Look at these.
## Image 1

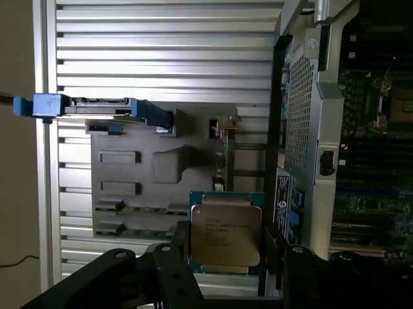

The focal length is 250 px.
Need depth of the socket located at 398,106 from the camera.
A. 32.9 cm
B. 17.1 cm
A. 32.9 cm

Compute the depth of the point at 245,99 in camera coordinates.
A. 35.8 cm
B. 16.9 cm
A. 35.8 cm

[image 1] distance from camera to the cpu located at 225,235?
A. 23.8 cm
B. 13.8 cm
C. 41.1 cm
B. 13.8 cm

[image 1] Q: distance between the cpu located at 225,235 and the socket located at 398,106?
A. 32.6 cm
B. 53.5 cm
A. 32.6 cm

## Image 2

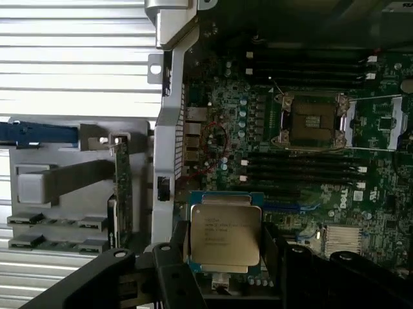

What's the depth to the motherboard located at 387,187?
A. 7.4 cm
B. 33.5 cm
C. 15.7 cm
B. 33.5 cm

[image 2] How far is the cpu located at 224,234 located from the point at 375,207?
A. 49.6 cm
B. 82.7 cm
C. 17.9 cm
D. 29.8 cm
D. 29.8 cm

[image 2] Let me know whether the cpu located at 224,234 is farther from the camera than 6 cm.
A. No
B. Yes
B. Yes

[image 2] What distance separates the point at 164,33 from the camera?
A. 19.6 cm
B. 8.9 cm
A. 19.6 cm

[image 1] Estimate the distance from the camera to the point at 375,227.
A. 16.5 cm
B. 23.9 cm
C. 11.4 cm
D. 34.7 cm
D. 34.7 cm

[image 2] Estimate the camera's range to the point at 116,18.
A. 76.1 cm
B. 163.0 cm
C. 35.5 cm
C. 35.5 cm

